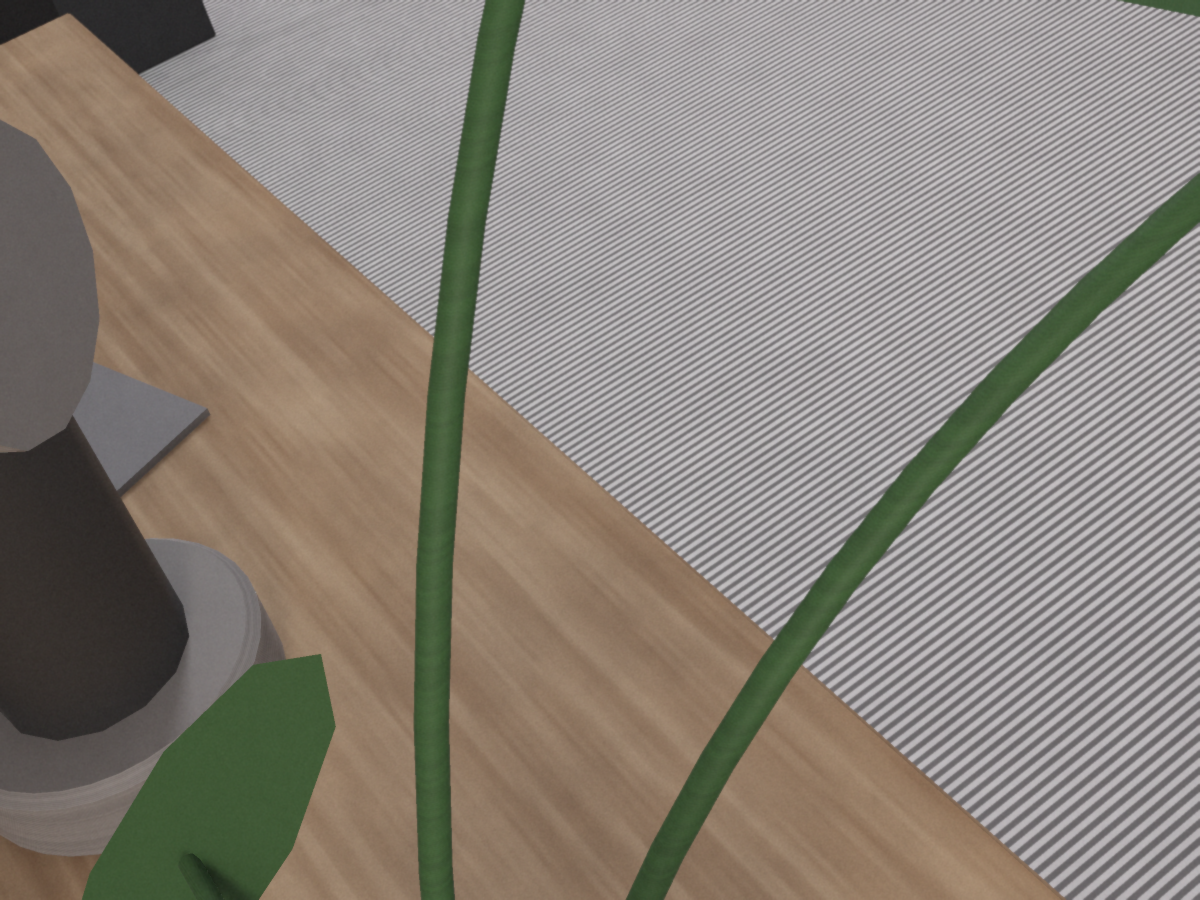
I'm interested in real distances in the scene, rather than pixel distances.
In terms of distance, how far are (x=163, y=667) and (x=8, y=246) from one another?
0.16 m

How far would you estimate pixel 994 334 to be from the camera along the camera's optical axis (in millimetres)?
1801

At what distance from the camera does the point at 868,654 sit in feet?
4.97

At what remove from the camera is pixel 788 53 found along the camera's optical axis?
91.13 inches

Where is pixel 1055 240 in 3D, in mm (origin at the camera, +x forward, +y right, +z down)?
(1898, 547, -252)

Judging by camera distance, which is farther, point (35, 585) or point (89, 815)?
point (89, 815)

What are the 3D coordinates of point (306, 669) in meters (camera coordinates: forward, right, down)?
(0.266, -0.049, 0.037)

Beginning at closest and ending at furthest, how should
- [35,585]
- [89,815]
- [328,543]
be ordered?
[35,585] < [89,815] < [328,543]

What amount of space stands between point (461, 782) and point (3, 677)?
0.15 metres

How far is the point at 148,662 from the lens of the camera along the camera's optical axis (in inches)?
20.24

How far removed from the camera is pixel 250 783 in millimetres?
275

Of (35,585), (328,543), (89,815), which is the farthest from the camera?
(328,543)

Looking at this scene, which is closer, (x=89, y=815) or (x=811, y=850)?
(x=811, y=850)

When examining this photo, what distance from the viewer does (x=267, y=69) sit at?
258.9 cm

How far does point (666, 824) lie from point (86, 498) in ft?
1.13

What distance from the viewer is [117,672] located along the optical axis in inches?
19.86

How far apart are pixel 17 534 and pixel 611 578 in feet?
0.67

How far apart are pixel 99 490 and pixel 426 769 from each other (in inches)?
13.34

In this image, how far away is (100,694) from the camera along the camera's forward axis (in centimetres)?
50.5

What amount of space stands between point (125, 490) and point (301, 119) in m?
1.90

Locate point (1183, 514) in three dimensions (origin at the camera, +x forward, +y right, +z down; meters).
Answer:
(1.563, 0.577, 0.064)

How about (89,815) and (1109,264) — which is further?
(89,815)

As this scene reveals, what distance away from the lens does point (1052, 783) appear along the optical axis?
1379mm
